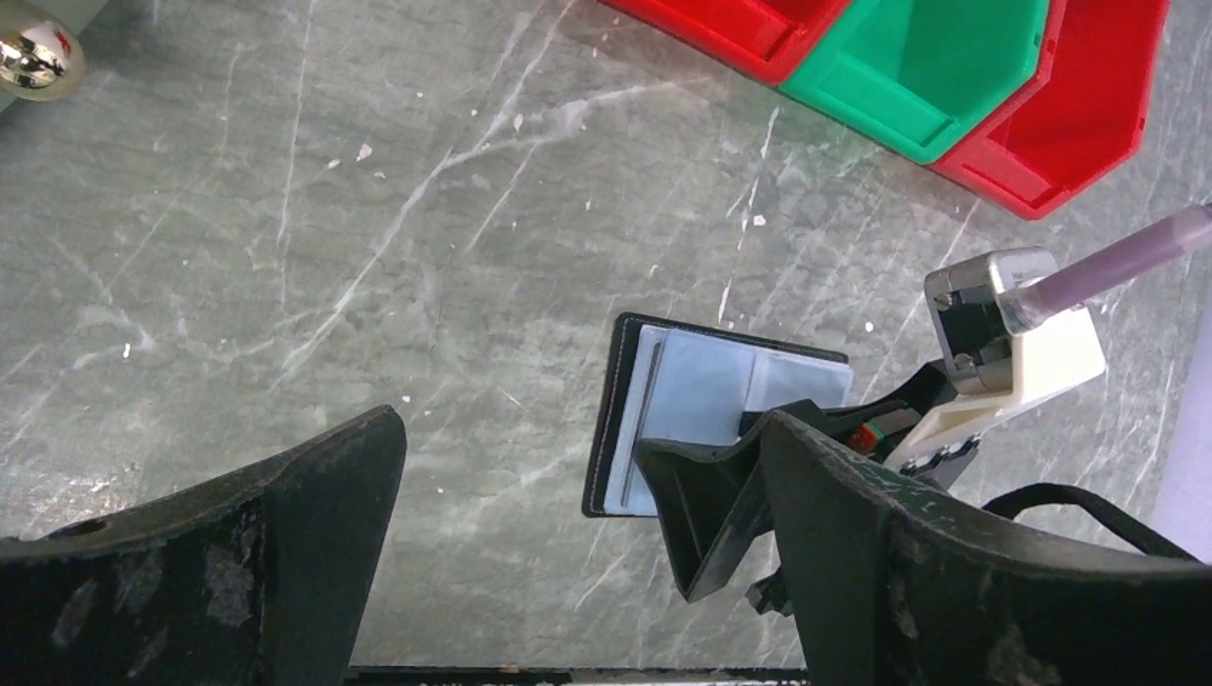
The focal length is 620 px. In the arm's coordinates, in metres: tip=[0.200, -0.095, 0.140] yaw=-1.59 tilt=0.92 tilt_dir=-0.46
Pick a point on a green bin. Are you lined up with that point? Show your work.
Green bin: pixel (919, 63)
Going straight down, the gripper lands at: (437, 363)
Gap right in the image ~ 0.284 m
Gap up in the image ~ 0.171 m
Image right, in the arm's axes = (cos(yaw), sin(yaw)) = (cos(-1.59), sin(-1.59)) = (-0.019, -1.000)
Image up, in the arm's axes = (-sin(yaw), cos(yaw)) = (1.000, -0.019)
Move = gap right * image right + gap up * image up = 0.284 * (-0.019, -1.000) + 0.171 * (1.000, -0.019) = (0.166, -0.287) m
New position = tip + move = (0.200, -0.095) + (0.166, -0.287) = (0.366, -0.382) m
Distance to move = sqrt(0.166**2 + (-0.287)**2) = 0.332 m
Lined up (within 0.02 m)? 0.332 >= 0.02, so no
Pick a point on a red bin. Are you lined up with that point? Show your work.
Red bin: pixel (759, 35)
Going straight down, the gripper lands at: (437, 363)
Gap right in the image ~ 0.136 m
Gap up in the image ~ 0.151 m
Image right, in the arm's axes = (cos(yaw), sin(yaw)) = (cos(-1.59), sin(-1.59)) = (-0.019, -1.000)
Image up, in the arm's axes = (-sin(yaw), cos(yaw)) = (1.000, -0.019)
Move = gap right * image right + gap up * image up = 0.136 * (-0.019, -1.000) + 0.151 * (1.000, -0.019) = (0.148, -0.139) m
New position = tip + move = (0.200, -0.095) + (0.148, -0.139) = (0.348, -0.234) m
Distance to move = sqrt(0.148**2 + (-0.139)**2) = 0.203 m
Lined up (within 0.02 m)? 0.203 >= 0.02, so no
